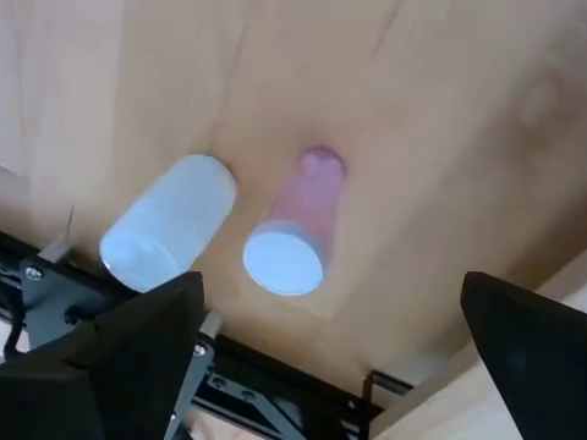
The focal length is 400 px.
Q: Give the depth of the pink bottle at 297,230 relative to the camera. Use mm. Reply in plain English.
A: Looks like 120 millimeters.
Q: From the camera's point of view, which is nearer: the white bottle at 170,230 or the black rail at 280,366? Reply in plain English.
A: The white bottle, it seems.
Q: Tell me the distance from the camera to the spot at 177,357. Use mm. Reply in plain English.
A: About 90 millimeters.
